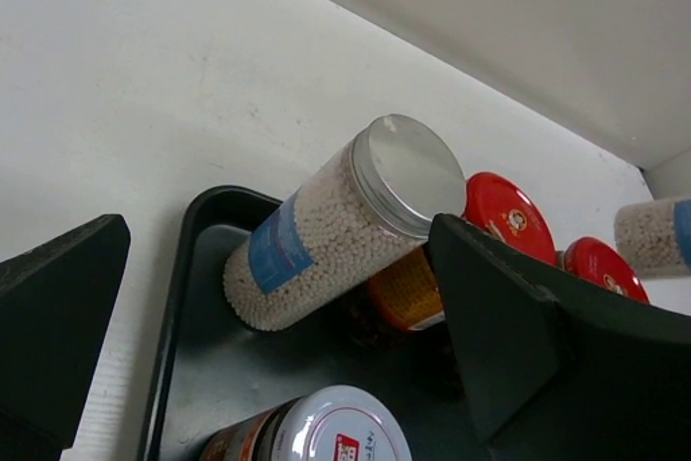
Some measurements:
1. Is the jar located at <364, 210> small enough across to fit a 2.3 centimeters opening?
No.
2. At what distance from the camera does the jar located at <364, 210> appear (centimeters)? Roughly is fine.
Somewhere near 23 centimeters.
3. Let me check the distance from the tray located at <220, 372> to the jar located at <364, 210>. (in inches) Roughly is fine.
5 inches or so.
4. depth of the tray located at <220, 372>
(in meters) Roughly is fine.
Estimated at 0.29 meters.
